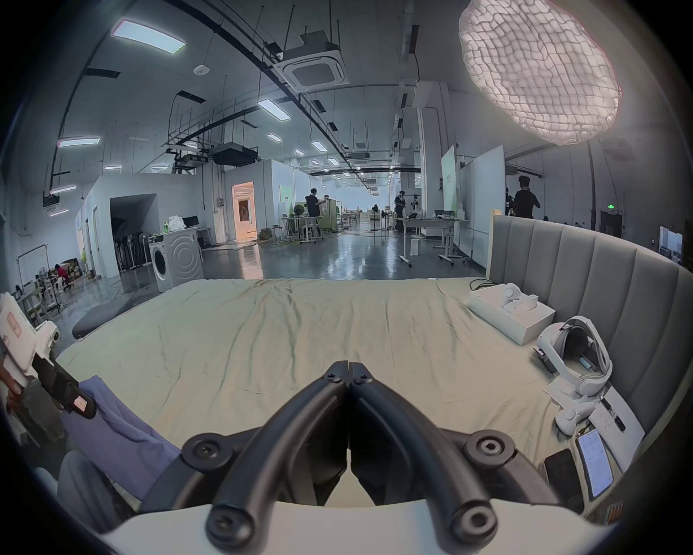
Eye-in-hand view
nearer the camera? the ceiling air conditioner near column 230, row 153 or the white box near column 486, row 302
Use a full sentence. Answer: Between the ceiling air conditioner near column 230, row 153 and the white box near column 486, row 302, the one more in the foreground is the white box.
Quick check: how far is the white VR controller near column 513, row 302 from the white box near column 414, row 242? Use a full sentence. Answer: The white VR controller near column 513, row 302 and the white box near column 414, row 242 are 336.9 cm apart.
